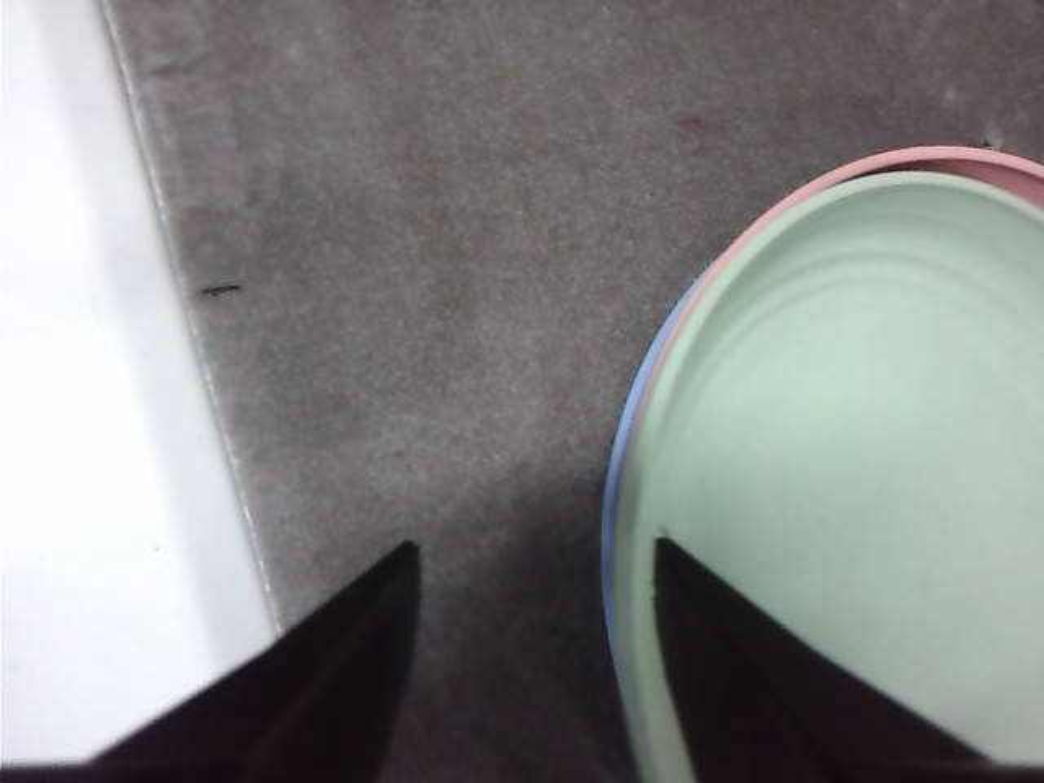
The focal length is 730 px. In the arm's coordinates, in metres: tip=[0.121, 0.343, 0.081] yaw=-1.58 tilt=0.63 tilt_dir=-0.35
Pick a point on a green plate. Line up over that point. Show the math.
Green plate: at (839, 439)
Spot straight below the gripper: (476, 559)
Offset right in the image ≈ 0.099 m
Offset up in the image ≈ 0.034 m
Image right, in the arm's axes = (cos(yaw), sin(yaw)) = (cos(-1.58), sin(-1.58)) = (-0.009, -1.000)
Image up, in the arm's axes = (-sin(yaw), cos(yaw)) = (1.000, -0.009)
Move = offset right · image right + offset up · image up = 0.099 · (-0.009, -1.000) + 0.034 · (1.000, -0.009) = (0.033, -0.099) m
Target = tip + move = (0.121, 0.343) + (0.033, -0.099) = (0.154, 0.244) m
Length of the move = √(0.033² + (-0.099)²) = 0.104 m
Already lined up (within 0.02 m)? 0.104 ≥ 0.02, so no
